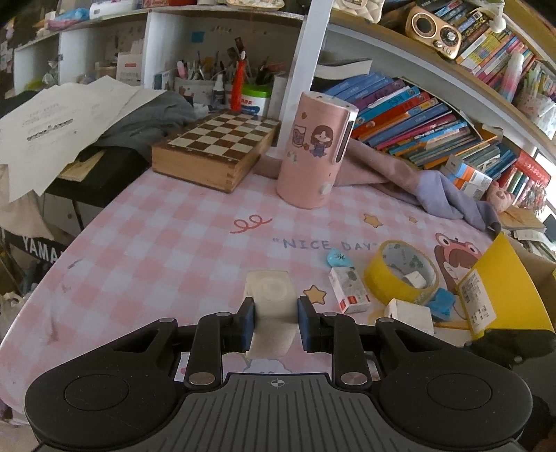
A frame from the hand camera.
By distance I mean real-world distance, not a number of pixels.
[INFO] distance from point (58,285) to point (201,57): 75 cm
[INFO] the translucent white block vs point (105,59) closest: the translucent white block
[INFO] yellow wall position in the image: not in frame
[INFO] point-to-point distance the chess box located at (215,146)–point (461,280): 47 cm
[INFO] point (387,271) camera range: 28 cm
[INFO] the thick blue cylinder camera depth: not visible
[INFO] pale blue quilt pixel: pale blue quilt not visible
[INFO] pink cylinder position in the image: (316,153)
